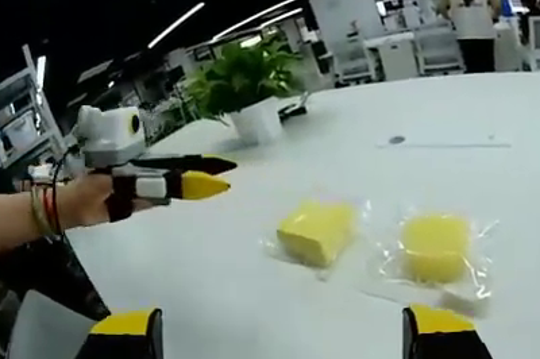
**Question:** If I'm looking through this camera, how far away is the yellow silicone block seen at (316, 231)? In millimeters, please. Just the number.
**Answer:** 354

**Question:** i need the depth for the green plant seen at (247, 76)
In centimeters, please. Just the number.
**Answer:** 76.2

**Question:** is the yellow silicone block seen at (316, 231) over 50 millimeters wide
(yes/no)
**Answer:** yes

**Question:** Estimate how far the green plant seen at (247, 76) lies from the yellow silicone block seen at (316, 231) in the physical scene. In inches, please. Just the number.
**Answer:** 22.4

